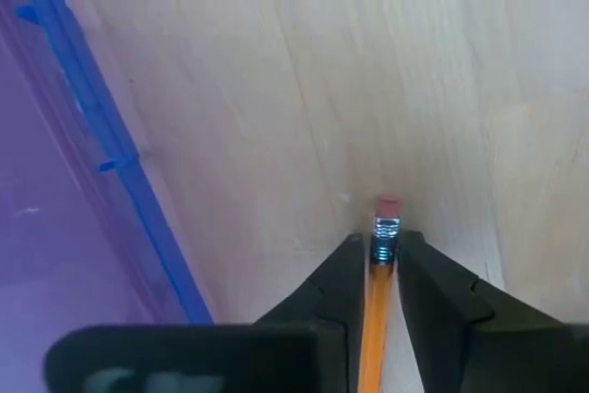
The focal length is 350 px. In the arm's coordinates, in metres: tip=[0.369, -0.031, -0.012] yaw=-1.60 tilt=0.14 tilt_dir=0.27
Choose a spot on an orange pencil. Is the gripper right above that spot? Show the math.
Orange pencil: pixel (376, 311)
Where the gripper would land: (378, 256)
Error right in the image ≈ -0.001 m
Error up in the image ≈ -0.016 m
Image right, in the arm's axes = (cos(yaw), sin(yaw)) = (cos(-1.60), sin(-1.60)) = (-0.029, -1.000)
Image up, in the arm's axes = (-sin(yaw), cos(yaw)) = (1.000, -0.029)
Move = error right · image right + error up · image up = -0.001 · (-0.029, -1.000) + (-0.016) · (1.000, -0.029) = (-0.016, 0.001) m
Target = tip + move = (0.369, -0.031) + (-0.016, 0.001) = (0.353, -0.030) m
Length of the move = √((-0.016)² + 0.001²) = 0.016 m
Lined up (within 0.02 m)? 0.016 < 0.02, so yes
